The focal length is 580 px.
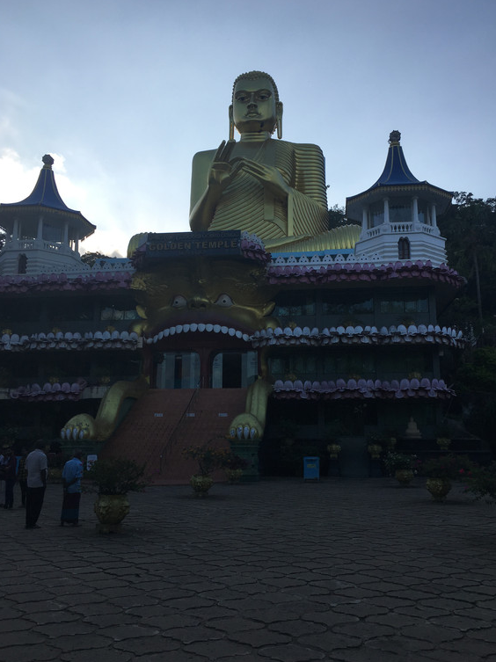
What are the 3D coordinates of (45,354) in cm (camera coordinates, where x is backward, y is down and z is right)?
(-3246, 132, -1126)

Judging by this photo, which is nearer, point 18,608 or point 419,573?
point 18,608

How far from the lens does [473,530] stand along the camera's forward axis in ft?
35.7

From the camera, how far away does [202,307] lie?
1184 inches

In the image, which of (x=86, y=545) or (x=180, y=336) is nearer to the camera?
(x=86, y=545)

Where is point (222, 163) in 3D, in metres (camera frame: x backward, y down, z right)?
(-33.43, -9.58, -1.49)

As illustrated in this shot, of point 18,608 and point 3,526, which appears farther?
point 3,526

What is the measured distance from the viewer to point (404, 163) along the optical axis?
1323 inches

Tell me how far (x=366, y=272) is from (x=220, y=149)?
36.7 feet

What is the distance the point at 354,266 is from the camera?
2943cm

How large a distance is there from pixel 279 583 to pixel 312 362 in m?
23.5

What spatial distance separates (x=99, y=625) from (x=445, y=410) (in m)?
34.2

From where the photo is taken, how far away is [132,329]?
30848 mm

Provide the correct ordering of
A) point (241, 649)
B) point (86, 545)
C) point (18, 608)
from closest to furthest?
point (241, 649), point (18, 608), point (86, 545)

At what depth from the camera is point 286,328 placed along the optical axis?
29.0 meters

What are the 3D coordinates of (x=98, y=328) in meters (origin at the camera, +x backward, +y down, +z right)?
(-32.59, -0.15, -8.32)

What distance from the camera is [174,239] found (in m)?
29.2

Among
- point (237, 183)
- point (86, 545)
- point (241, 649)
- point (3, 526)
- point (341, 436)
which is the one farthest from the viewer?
point (237, 183)

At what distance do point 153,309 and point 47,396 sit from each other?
22.9ft

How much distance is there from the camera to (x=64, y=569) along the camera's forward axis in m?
7.76

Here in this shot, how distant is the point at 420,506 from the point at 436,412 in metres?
14.6

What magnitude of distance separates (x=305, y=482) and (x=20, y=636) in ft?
59.7

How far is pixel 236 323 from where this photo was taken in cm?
2992
